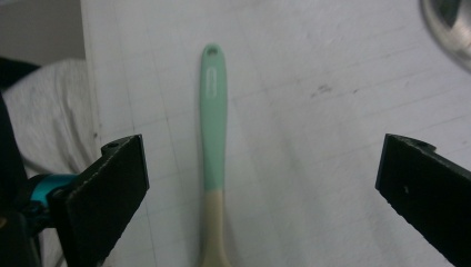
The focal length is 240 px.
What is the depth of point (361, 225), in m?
0.138
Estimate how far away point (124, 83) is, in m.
0.175
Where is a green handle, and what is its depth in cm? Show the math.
Location: (213, 86)
Opposite edges: (200, 117), (226, 117)
Apparent span = 226 - 200 = 26 px
Physical span ≈ 1.7 cm
Depth = focal length × physical span / apparent span = 240 × 1.7 / 26 = 15.7 cm
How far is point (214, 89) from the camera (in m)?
0.170
